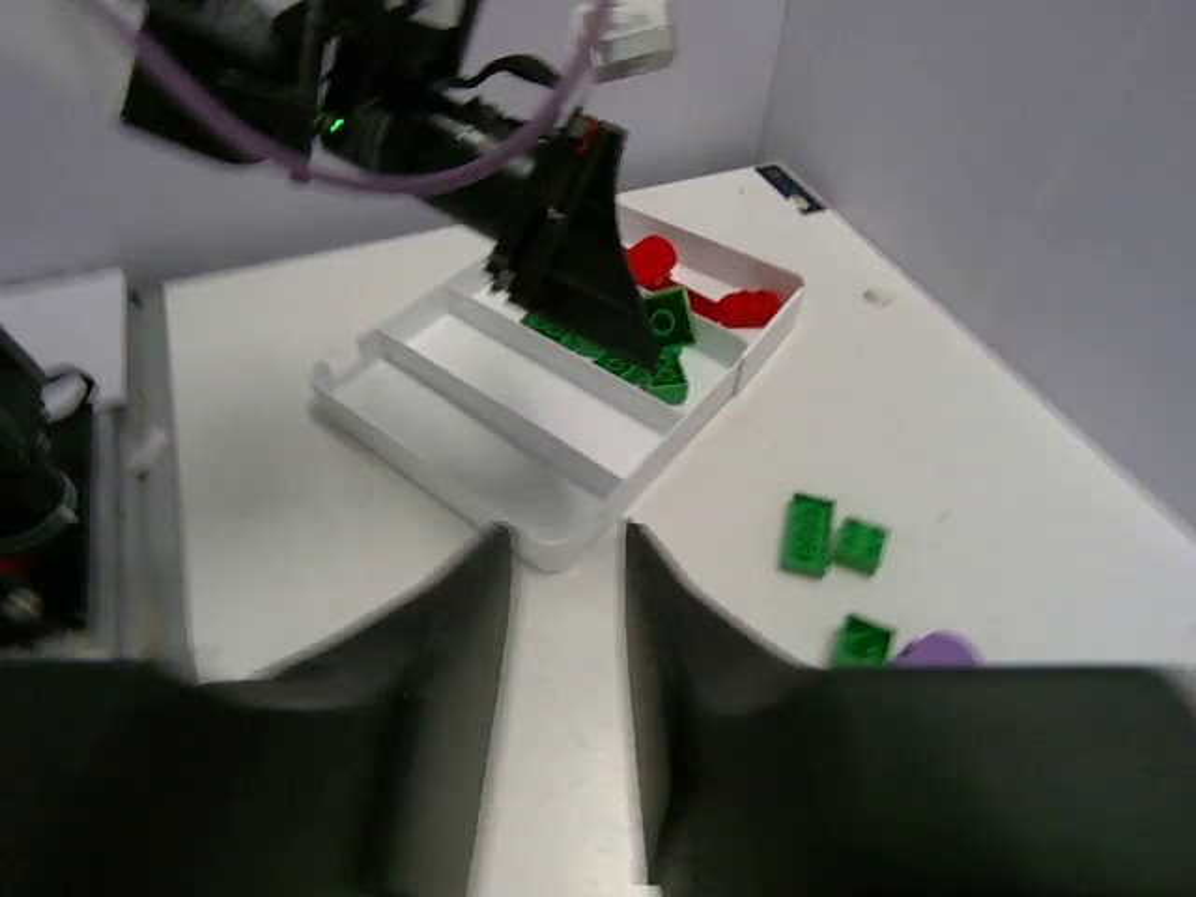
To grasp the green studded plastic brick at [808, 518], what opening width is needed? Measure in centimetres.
3.2 centimetres
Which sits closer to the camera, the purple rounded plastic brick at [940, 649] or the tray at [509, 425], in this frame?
the purple rounded plastic brick
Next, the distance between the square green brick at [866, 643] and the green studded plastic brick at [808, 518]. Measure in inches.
4.0 inches
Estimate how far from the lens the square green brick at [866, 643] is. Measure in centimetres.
46.7 centimetres
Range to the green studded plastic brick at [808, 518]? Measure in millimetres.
534 millimetres
